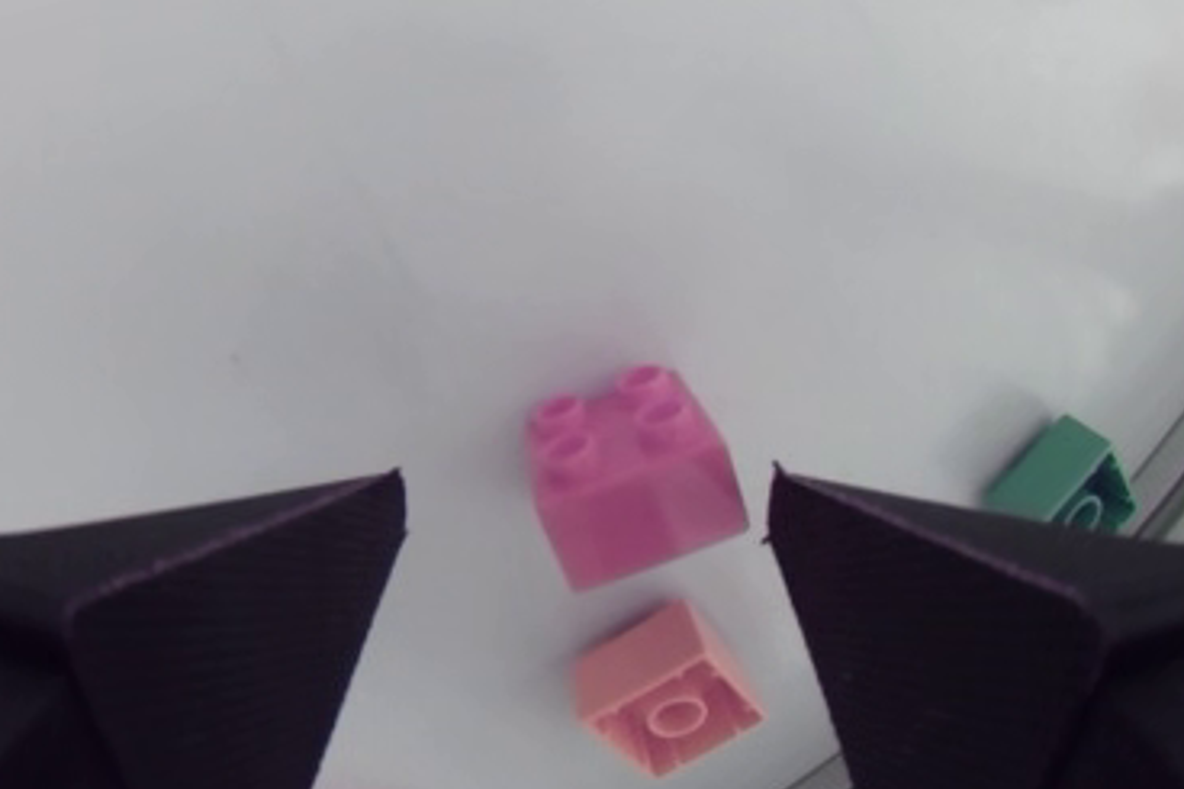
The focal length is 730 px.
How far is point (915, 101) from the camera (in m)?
0.131
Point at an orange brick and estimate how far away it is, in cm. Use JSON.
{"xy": [667, 684], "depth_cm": 14.0}
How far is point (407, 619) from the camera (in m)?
0.147
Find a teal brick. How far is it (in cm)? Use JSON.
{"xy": [1063, 471], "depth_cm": 14.1}
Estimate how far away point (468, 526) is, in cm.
14.3
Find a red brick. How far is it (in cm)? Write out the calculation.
Location: (638, 471)
Opposite edges: (536, 507), (723, 436)
Size in the image = sqrt((723 - 536)**2 + (507 - 436)**2) = 200 px
Actual size ~ 3.1 cm
Depth = focal length * actual size / size in the image = 730 * 3.1 / 200 = 11.3 cm
